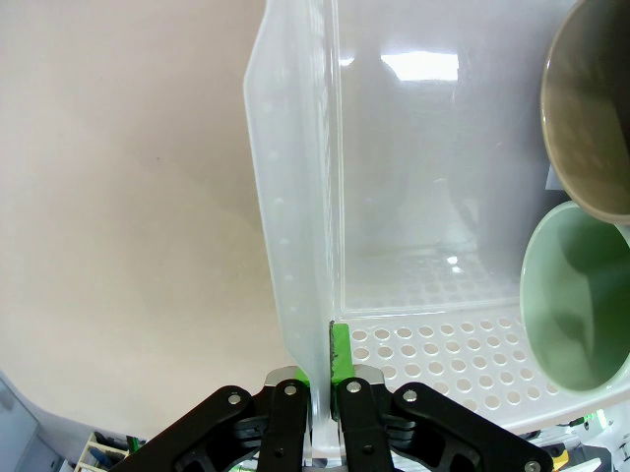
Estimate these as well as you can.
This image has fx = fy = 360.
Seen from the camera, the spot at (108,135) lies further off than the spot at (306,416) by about 2.6 inches.
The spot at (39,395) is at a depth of 13.2 inches.
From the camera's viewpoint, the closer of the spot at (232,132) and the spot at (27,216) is the spot at (232,132).
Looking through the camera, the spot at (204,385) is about 10.3 inches away.
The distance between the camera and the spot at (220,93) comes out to 5.8 inches.
